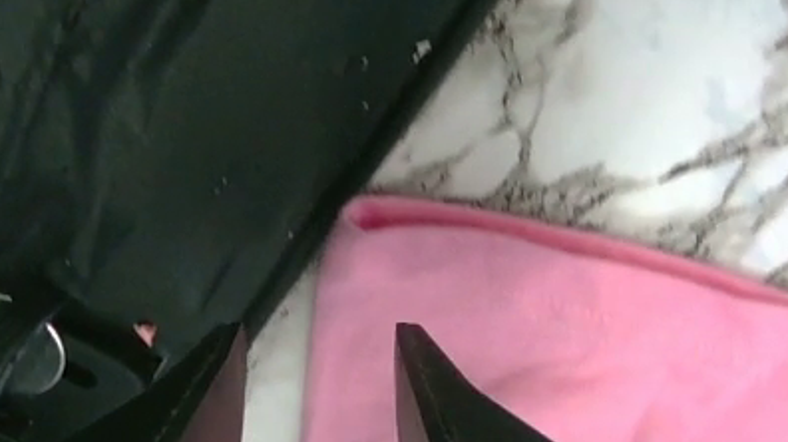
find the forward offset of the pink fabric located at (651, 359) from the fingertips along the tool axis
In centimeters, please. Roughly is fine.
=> About 1 centimeter, forward only.
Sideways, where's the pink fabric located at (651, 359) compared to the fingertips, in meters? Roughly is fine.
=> Estimate: 0.07 meters right.
